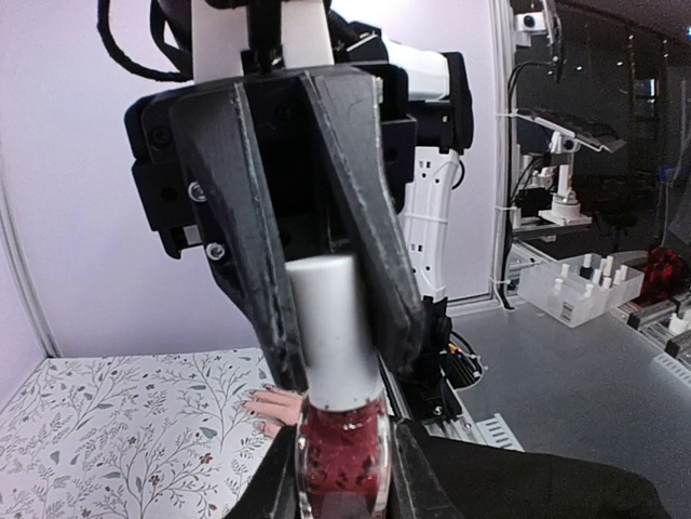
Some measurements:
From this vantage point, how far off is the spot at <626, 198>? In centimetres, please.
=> 321.8 cm.
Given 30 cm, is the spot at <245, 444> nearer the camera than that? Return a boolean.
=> False
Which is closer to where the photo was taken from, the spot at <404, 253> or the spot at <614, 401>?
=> The spot at <404, 253>.
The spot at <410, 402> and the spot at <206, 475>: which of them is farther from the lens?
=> The spot at <410, 402>.
